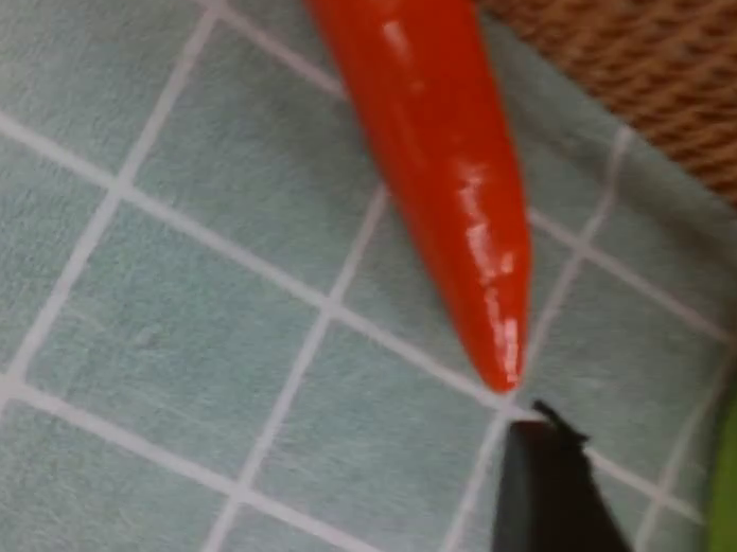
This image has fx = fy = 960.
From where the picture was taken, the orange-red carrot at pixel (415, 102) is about 17.5 centimetres away.
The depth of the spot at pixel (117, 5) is 18.1 centimetres.
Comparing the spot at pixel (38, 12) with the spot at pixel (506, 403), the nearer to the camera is the spot at pixel (38, 12).
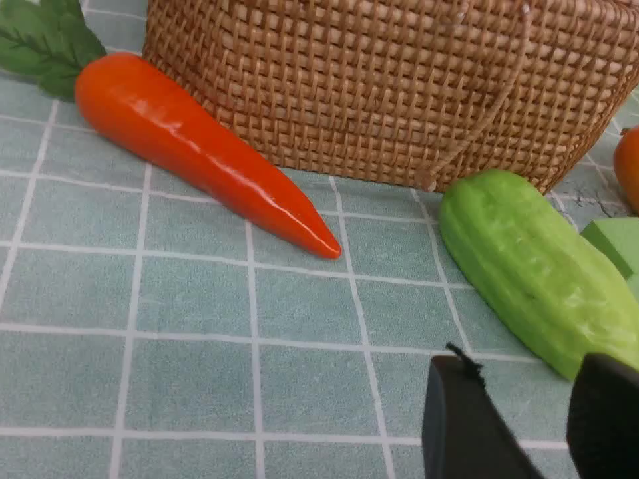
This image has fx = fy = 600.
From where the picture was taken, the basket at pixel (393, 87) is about 28.5 centimetres away.
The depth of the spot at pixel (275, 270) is 28.1 centimetres.
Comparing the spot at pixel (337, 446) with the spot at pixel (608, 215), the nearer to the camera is the spot at pixel (337, 446).
